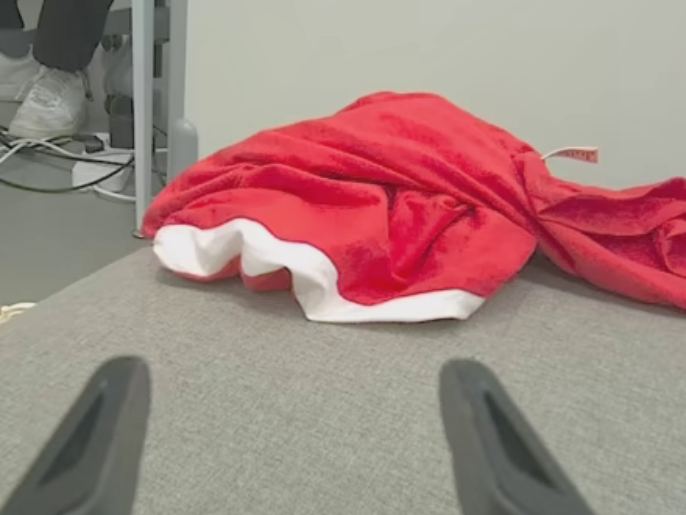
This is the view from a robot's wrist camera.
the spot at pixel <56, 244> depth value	1371 millimeters
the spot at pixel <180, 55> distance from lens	1032 millimeters
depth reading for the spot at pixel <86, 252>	1356 millimeters
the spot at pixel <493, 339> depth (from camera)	365 millimeters
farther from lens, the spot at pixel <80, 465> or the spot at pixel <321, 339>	The spot at pixel <321, 339>
